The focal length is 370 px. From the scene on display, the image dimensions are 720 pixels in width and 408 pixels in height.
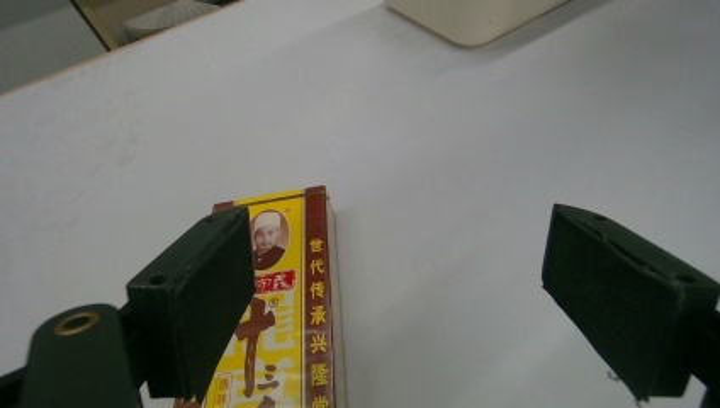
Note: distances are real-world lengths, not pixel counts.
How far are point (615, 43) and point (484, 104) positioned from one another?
0.114 metres

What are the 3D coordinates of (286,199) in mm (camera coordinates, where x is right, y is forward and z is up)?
(-37, 183, 2)

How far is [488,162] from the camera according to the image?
0.210 metres

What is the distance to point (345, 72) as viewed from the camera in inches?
11.27

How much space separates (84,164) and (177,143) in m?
0.070

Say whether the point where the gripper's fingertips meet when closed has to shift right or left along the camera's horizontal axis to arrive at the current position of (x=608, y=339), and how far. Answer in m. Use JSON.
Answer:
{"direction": "right", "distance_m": 0.041}

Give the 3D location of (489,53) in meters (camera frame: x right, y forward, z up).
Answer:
(0.097, 0.274, 0.113)

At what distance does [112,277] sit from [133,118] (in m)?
0.150

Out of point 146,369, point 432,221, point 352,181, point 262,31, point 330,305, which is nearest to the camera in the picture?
point 146,369

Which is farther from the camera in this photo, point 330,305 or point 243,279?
point 330,305

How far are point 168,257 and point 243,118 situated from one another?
21.4cm

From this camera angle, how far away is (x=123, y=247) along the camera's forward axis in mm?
210

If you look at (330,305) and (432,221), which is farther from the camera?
(432,221)

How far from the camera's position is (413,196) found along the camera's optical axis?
20.3 centimetres

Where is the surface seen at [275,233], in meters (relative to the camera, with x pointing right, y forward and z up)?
(-0.039, 0.171, -0.014)

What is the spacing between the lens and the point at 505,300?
0.525 feet

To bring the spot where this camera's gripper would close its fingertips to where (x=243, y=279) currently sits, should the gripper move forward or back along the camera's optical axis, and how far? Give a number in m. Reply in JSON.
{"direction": "back", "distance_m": 0.020}

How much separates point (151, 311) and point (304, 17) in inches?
13.78

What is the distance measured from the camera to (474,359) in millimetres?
147

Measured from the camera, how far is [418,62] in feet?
0.921

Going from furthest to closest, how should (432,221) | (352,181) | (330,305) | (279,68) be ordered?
(279,68), (352,181), (432,221), (330,305)

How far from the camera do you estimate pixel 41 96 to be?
33.2cm

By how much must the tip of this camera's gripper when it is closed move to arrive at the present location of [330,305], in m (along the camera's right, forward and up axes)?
(-0.022, 0.033, -0.032)

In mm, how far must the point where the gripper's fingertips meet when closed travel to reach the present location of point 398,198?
91

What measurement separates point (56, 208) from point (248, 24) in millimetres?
234

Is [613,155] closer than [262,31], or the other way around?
[613,155]

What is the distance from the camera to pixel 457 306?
0.529ft
